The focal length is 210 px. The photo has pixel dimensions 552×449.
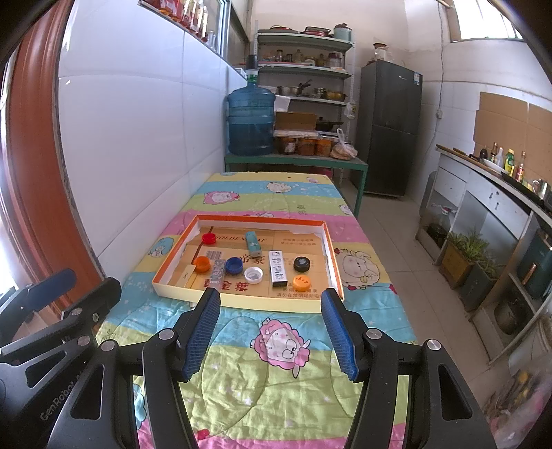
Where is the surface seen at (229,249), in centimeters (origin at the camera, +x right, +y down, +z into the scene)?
(-8.5, 2.5, 41.7)

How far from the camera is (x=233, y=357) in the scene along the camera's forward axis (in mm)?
240

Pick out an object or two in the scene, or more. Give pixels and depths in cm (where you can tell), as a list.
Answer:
- blue water jug (251, 119)
- teal tube (253, 244): 41.4 cm
- dark fridge (390, 131): 169.2 cm
- black cap (301, 264): 37.6 cm
- shallow orange-rimmed cardboard tray (330, 252): 39.1 cm
- white box (278, 268): 36.4 cm

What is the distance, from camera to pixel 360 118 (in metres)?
1.870

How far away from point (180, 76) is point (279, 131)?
2.423 feet

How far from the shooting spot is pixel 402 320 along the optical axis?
0.281m

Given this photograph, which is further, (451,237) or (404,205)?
(404,205)

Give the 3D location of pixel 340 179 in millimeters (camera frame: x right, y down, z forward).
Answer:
(768, -638, 2243)

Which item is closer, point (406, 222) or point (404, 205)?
point (406, 222)

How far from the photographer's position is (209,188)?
2.364ft

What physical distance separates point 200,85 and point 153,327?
785 mm

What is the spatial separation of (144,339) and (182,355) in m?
0.258

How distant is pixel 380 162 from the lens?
74.52 inches

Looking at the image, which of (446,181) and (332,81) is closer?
(446,181)

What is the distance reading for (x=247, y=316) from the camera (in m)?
0.297

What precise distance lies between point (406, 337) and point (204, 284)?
0.343 metres

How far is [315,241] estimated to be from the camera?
451 millimetres

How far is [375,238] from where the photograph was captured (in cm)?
142.5
